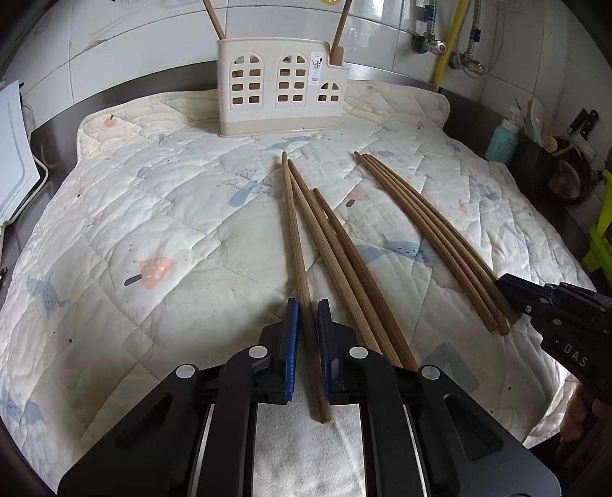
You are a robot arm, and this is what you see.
Camera-wise, the point at [216, 385] or the point at [436, 280], which is closer?
Answer: point at [216, 385]
Camera-wise, the point at [189, 64] or the point at [502, 320], which is closer?
Answer: point at [502, 320]
Camera-wise, the point at [409, 139] or the point at [329, 52], which is closer?
Answer: point at [329, 52]
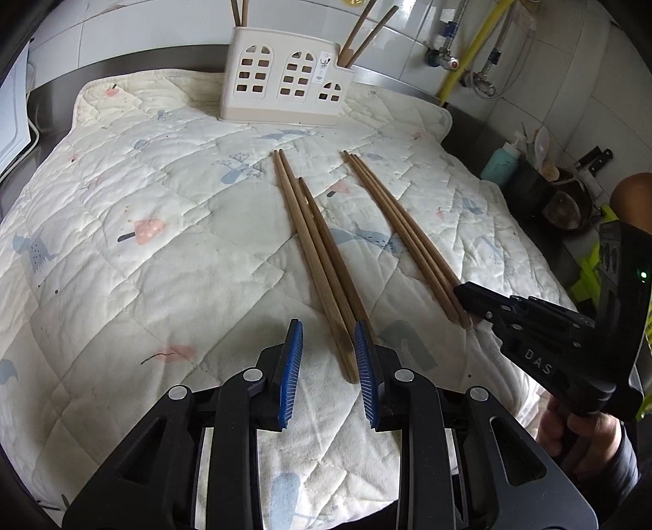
Camera-wise, the point at [348, 469] or the point at [220, 265], which is closer?
Answer: point at [348, 469]
Camera-wise, the point at [263, 435] or the point at [452, 177], which is closer?
Answer: point at [263, 435]
Camera-wise, the point at [213, 261] or the point at [365, 325], which is closer?
Answer: point at [365, 325]
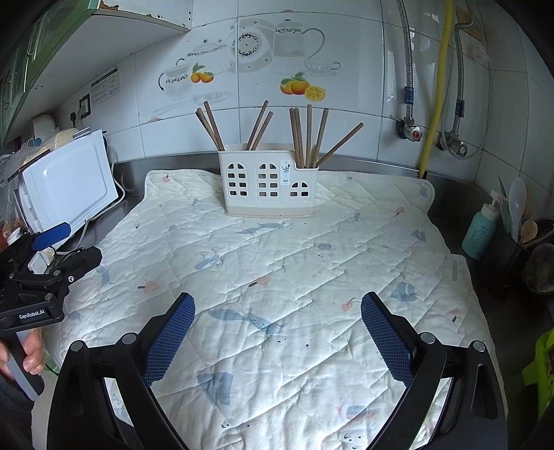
Camera-wise, the point at [332, 160] or the point at [267, 290], which is closer?
Answer: point at [267, 290]
Camera-wise, the point at [332, 324] or the point at [381, 325], which is closer?
Answer: point at [381, 325]
Camera-wise, the point at [189, 271] or the point at [345, 110], which is closer?
Answer: point at [189, 271]
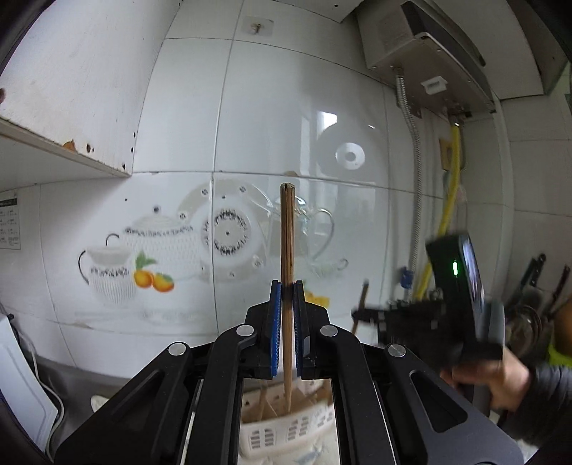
Camera-wise, the point at [443, 76] or the point at [428, 147], which is closer?
Answer: point at [443, 76]
Camera-wise, the point at [303, 87] or the point at [183, 113], which is closer?
Answer: point at [183, 113]
